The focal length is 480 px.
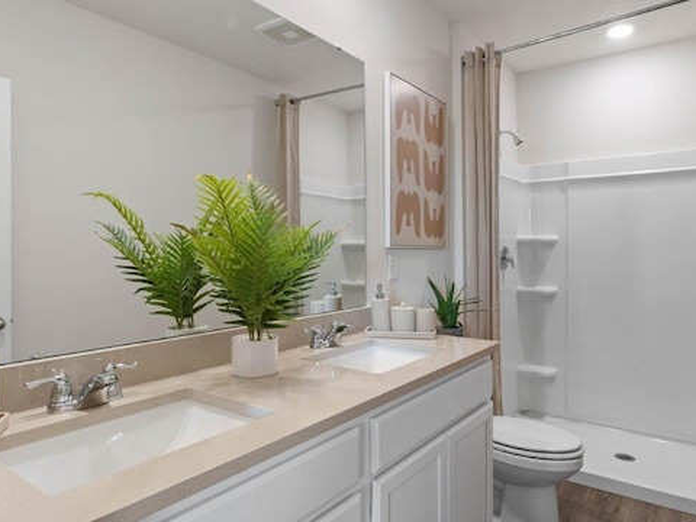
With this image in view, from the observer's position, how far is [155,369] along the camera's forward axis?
1.24m

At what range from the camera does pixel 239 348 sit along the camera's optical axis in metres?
1.26

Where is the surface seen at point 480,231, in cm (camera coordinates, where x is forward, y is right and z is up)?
(251, 69, 16)

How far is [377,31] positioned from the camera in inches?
83.5

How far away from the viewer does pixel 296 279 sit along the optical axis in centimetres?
131

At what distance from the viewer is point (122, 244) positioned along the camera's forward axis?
1.21 metres

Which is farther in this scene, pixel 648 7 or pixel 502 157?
pixel 502 157

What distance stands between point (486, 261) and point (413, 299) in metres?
0.46

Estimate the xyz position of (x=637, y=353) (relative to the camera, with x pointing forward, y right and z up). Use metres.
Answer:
(2.97, 1.80, -0.57)

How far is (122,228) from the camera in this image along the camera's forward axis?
1.21m

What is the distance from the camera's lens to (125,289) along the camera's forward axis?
1.21 m

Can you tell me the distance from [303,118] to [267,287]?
31.0 inches

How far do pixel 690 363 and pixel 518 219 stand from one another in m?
1.30

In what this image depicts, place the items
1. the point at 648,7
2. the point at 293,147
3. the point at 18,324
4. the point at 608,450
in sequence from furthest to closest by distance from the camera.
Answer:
1. the point at 608,450
2. the point at 648,7
3. the point at 293,147
4. the point at 18,324

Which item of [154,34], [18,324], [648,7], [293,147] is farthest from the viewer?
[648,7]

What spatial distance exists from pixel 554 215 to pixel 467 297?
44.7 inches

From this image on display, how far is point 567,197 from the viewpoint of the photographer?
3.18 metres

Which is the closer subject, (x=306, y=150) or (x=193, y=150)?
(x=193, y=150)

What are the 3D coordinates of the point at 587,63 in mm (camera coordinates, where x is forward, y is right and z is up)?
(3159, 1587, 1308)

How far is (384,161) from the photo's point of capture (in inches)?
85.0

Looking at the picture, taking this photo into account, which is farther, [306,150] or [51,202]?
[306,150]

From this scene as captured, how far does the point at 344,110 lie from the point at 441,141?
31.8 inches

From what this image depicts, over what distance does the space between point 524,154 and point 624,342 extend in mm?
1418
